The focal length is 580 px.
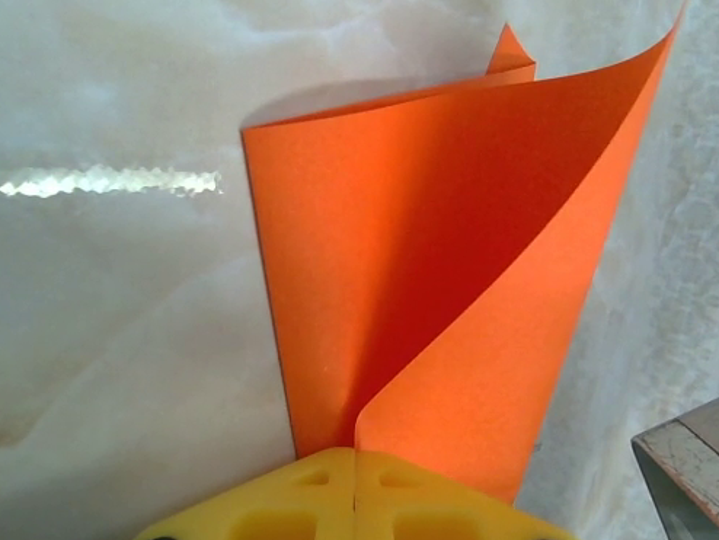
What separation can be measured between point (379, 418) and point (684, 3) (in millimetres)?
209

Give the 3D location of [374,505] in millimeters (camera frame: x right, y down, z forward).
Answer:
(2, 29, 71)

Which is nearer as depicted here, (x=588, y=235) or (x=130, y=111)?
(x=130, y=111)

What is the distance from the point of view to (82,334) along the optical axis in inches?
2.43

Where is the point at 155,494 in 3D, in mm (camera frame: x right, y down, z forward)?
(-26, 28, 72)

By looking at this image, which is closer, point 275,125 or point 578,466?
point 275,125

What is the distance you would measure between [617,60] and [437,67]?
0.312 ft

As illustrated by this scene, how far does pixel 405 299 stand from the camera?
0.293 feet

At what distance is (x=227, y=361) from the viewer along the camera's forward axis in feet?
0.254

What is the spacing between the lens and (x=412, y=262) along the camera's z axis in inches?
3.53

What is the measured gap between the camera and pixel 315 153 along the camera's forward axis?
0.078 m

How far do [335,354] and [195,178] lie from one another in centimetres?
3.4

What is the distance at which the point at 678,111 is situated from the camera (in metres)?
0.229

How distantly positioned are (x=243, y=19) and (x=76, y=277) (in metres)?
0.037

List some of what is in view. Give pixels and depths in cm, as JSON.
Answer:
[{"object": "paper", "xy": [447, 280], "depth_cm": 8.9}]

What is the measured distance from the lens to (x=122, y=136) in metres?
0.062

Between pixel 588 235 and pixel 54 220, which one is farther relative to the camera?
pixel 588 235

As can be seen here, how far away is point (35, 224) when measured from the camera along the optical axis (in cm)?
5.6
